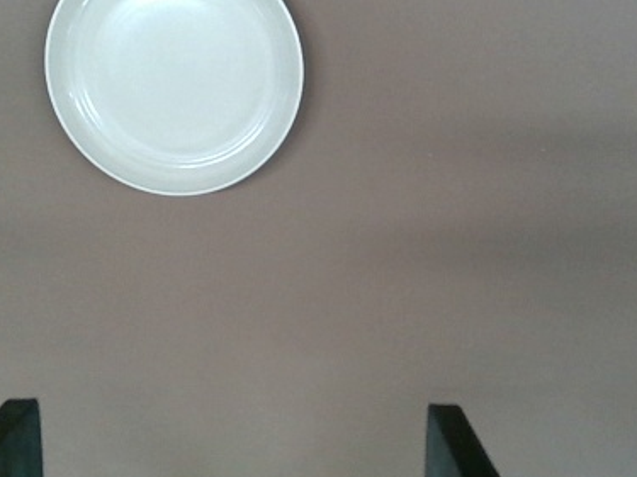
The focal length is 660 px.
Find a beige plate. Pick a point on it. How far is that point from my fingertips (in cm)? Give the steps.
Where the fingertips would meet: pixel (239, 418), depth ≈ 16.4 cm
Beige plate: pixel (175, 65), depth ≈ 52.5 cm
Ahead = object depth - fingertip depth = 52.5 - 16.4 = 36.1 cm
Right of the fingertips ≈ -7.4 cm
Down from the fingertips ≈ -15.1 cm
Distance = sqrt(ahead^2 + right^2 + down^2) = sqrt(36.1^2 + (-7.4)^2 + (-15.1)^2) = 39.8 cm
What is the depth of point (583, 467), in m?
0.640
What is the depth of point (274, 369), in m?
0.613
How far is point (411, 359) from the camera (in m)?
0.607
